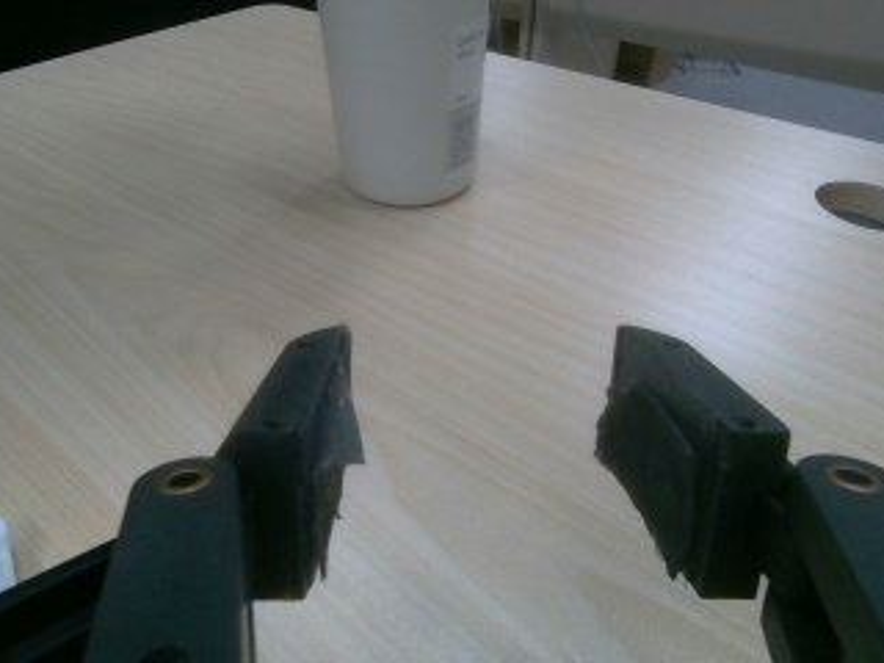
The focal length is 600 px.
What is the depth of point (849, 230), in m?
0.28
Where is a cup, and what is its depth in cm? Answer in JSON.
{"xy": [401, 45], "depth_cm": 23.9}
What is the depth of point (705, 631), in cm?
14.5
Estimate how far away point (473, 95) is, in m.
0.27
